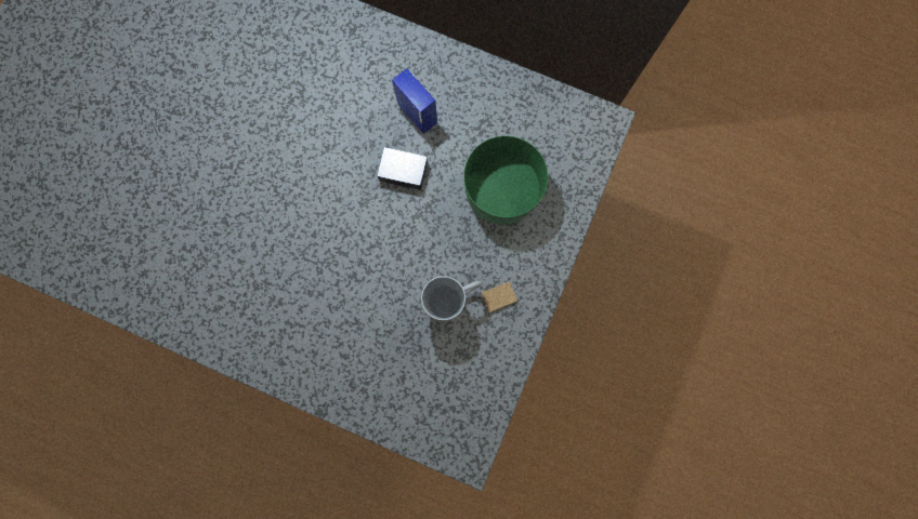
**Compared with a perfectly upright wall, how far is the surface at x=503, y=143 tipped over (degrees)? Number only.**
3

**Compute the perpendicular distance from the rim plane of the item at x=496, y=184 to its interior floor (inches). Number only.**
3.2

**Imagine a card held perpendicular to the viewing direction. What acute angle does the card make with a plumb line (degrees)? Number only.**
81

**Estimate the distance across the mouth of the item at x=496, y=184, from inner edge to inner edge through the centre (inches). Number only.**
6.2

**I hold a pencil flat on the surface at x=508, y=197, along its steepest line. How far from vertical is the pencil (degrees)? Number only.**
90

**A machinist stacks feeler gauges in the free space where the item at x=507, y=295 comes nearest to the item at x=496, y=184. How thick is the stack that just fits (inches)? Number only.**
4.5

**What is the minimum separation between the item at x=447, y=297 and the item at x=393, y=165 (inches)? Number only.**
7.6

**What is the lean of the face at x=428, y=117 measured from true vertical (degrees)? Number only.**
0

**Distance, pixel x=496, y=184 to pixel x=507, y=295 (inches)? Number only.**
8.9

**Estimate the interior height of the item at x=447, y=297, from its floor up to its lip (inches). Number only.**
3.5

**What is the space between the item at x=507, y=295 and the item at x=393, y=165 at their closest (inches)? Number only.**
9.5

